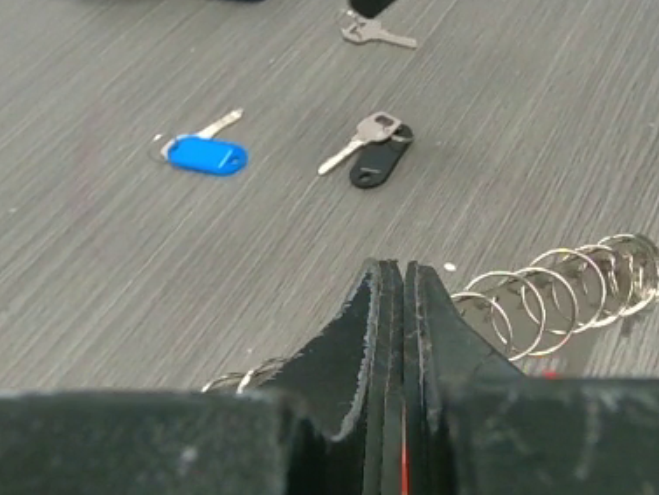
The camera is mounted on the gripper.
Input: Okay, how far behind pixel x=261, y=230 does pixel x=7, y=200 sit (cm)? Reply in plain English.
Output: Something like 6.2 cm.
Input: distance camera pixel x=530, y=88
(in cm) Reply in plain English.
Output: Looks like 37.0 cm.
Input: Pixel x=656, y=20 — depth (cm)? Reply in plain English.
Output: It's 38.1 cm away.
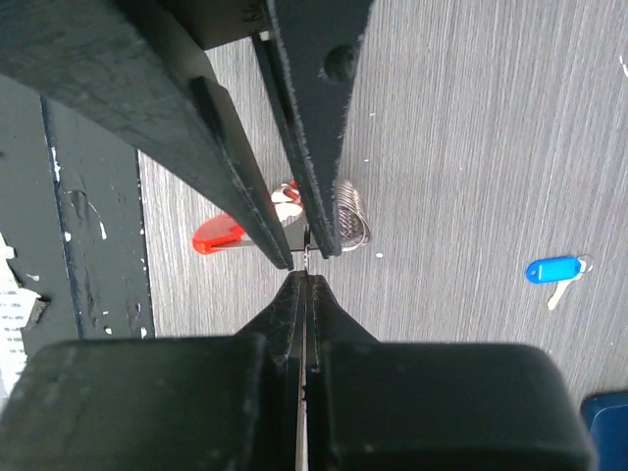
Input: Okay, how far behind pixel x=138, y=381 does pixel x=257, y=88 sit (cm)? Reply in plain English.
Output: Something like 24.4 cm.
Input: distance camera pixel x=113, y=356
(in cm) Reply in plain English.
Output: Looks like 3.3 cm.
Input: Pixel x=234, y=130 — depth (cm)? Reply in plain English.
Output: It's 10.4 cm away.
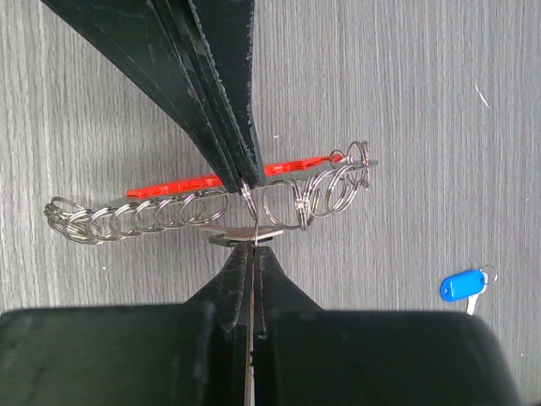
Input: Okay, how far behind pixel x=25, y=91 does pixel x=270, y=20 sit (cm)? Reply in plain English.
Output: Something like 5.1 cm.
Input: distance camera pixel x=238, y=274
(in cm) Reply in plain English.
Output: Looks like 10.6 cm.
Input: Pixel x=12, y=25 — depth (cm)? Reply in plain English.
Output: It's 20.3 cm away.
